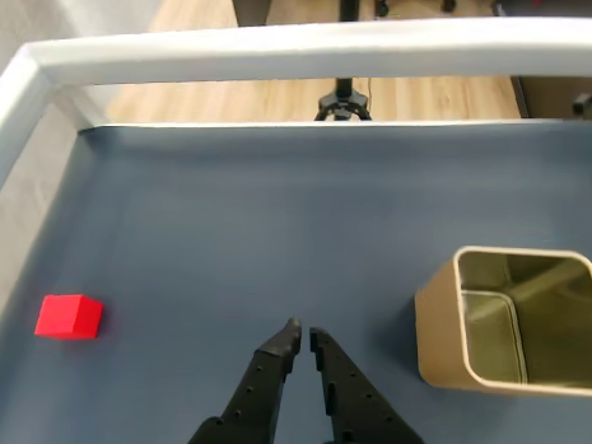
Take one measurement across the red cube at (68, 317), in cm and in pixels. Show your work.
Real size ~ 3.6 cm
Edge pixels: (68, 295), (68, 339)
Size in pixels = 339 - 295 = 44 px
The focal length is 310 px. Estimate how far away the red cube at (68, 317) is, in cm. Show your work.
Distance = focal length * real size / size in pixels = 310 * 3.6 / 44 = 25.4 cm
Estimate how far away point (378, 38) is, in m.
0.273
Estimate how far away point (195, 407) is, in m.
0.240
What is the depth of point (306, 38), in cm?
28.1
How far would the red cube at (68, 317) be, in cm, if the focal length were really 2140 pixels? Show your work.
Distance = focal length * real size / size in pixels = 2140 * 3.6 / 44 = 175.1 cm
